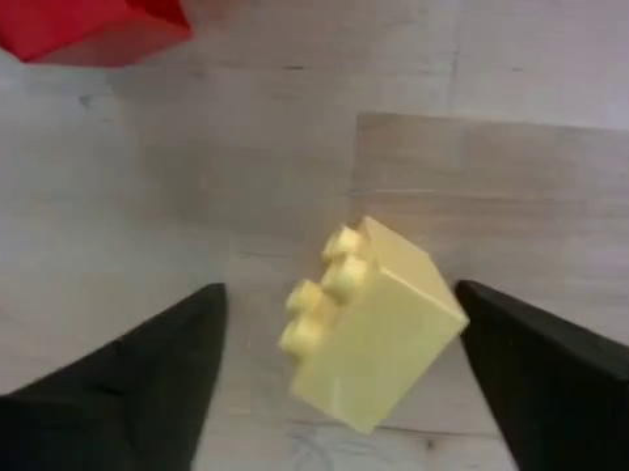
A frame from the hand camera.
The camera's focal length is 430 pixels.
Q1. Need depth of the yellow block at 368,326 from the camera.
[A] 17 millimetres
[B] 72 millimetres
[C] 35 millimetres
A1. B

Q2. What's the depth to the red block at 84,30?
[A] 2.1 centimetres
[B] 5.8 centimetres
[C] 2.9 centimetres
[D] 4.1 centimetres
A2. B

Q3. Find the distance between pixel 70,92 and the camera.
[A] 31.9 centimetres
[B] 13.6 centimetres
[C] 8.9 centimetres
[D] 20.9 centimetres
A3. C

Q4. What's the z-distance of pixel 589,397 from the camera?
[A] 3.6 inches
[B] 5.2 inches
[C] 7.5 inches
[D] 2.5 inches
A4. D

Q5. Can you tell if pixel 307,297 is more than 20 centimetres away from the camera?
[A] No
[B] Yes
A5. A

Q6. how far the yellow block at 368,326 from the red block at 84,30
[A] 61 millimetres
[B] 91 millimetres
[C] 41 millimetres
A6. A

